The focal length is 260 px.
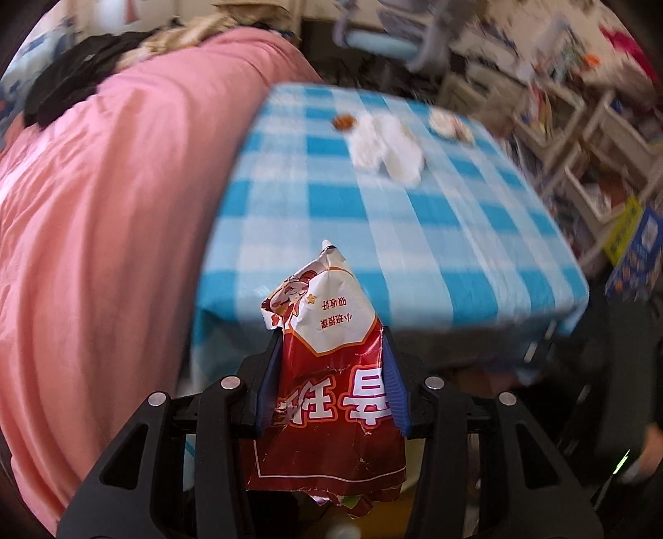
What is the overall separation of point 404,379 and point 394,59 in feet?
2.936

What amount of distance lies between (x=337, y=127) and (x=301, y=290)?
31.2cm

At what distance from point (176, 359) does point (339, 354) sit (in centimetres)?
14.6

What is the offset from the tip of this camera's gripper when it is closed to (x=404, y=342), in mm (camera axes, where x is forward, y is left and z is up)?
(75, -64, -28)

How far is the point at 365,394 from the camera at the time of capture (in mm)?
94

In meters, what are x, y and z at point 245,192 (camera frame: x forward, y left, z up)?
(0.233, 0.082, 0.076)

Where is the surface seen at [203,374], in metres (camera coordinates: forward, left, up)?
(0.172, 0.100, -0.082)

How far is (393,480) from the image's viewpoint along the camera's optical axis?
0.082 meters

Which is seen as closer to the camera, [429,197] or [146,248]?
[146,248]

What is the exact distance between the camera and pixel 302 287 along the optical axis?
0.111 metres

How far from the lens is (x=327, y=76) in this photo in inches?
48.57

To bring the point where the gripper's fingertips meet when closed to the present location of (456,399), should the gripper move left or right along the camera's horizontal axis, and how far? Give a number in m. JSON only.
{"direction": "right", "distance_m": 0.039}

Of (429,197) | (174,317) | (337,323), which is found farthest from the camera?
(429,197)

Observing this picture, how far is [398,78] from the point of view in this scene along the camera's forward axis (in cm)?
133.8

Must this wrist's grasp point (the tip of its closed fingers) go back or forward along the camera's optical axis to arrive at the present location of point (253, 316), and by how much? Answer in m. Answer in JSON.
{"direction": "forward", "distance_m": 0.043}

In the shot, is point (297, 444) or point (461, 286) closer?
point (297, 444)

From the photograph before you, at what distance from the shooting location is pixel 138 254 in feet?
0.490

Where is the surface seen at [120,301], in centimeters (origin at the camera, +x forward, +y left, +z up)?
(13.1, 14.4, -2.2)

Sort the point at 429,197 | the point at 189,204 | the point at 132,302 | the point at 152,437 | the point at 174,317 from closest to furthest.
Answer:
the point at 152,437, the point at 132,302, the point at 174,317, the point at 189,204, the point at 429,197

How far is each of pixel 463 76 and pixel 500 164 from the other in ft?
3.830

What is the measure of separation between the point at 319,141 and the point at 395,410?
0.319 m

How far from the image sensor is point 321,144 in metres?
0.303

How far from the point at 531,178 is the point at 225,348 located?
3.928 ft

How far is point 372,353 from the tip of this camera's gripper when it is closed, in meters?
0.033

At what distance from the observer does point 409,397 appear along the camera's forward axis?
2.77 inches

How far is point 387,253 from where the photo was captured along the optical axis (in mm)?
215

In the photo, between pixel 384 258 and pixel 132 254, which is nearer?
pixel 132 254
